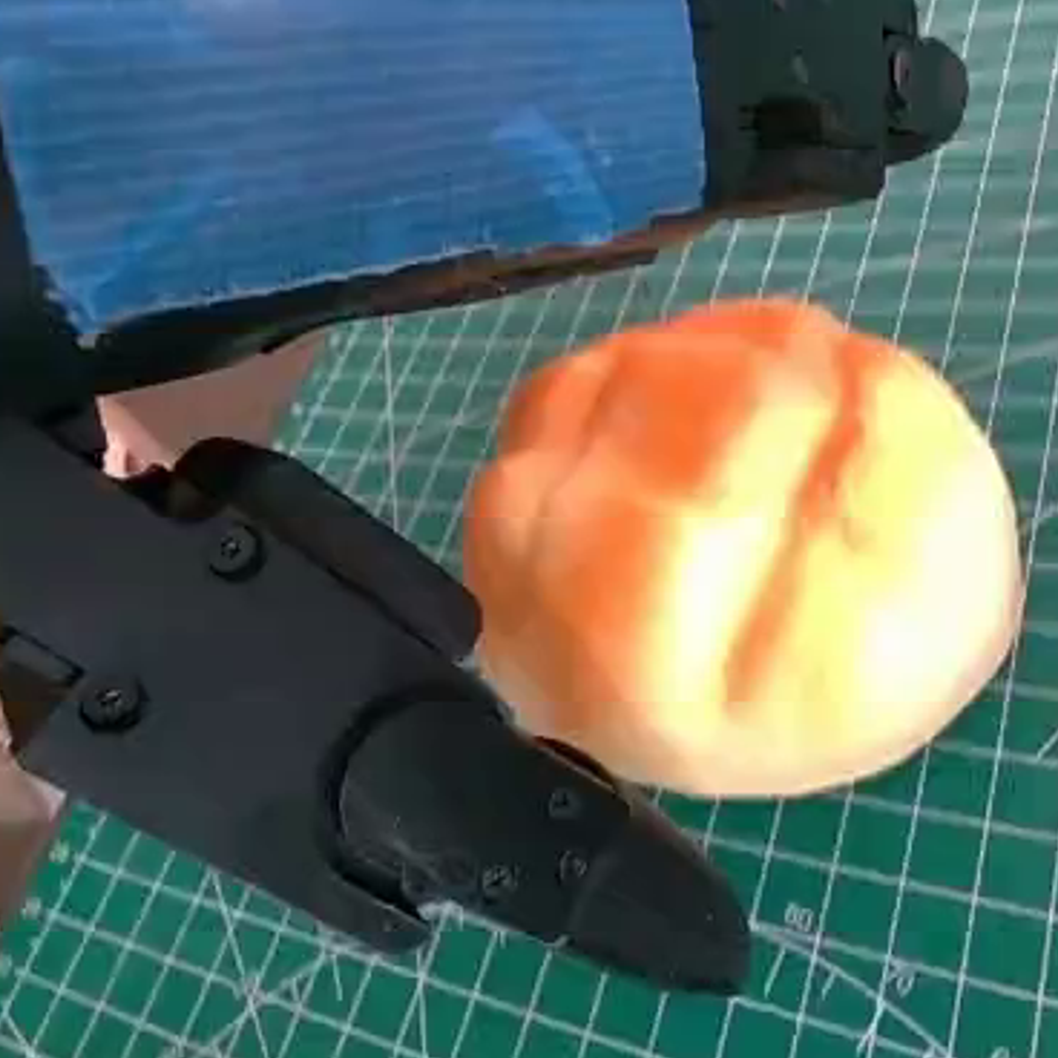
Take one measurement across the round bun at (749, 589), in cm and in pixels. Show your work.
True span ≈ 6.5 cm
Opposite edges: (697, 310), (787, 793)
Span in pixels = √((787 - 697)² + (793 - 310)²) = 491 px
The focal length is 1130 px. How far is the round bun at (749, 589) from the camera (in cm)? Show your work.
Distance = focal length × true span / span in pixels = 1130 × 6.5 / 491 = 15.0 cm
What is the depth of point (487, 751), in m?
0.09
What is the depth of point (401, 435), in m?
0.24
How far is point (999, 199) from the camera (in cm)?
21.2
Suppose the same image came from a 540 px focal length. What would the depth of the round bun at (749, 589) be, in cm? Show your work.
Distance = focal length × true span / span in pixels = 540 × 6.5 / 491 = 7.1 cm
